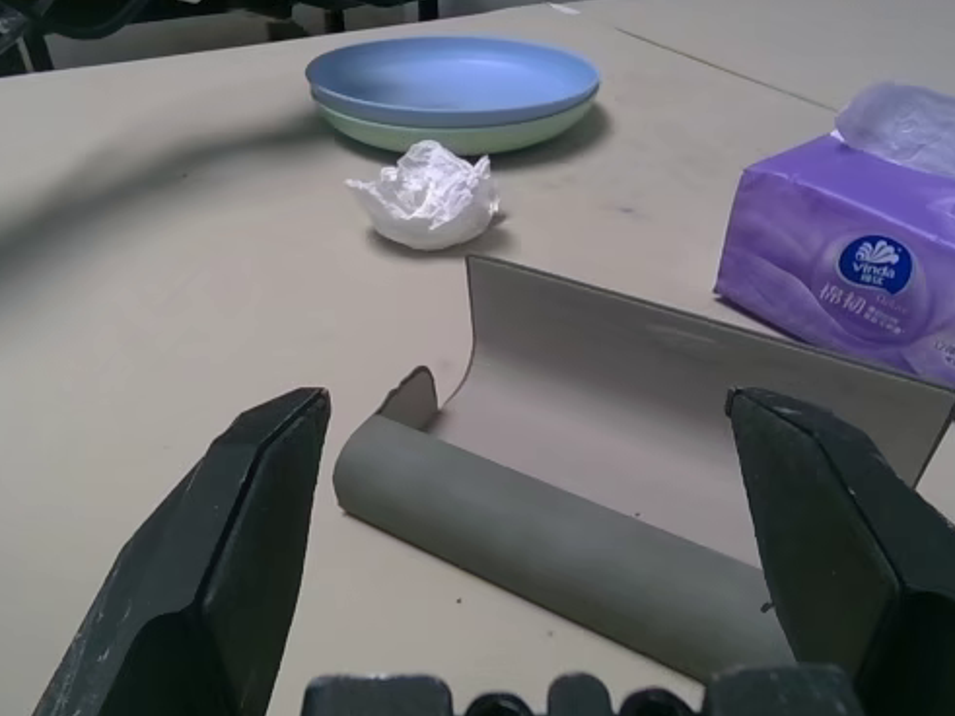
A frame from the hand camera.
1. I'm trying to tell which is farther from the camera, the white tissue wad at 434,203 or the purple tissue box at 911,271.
The white tissue wad
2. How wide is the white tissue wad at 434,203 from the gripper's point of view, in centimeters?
6.2 cm
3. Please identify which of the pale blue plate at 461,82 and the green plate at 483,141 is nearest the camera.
The green plate
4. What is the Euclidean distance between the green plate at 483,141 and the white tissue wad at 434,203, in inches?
3.9 in
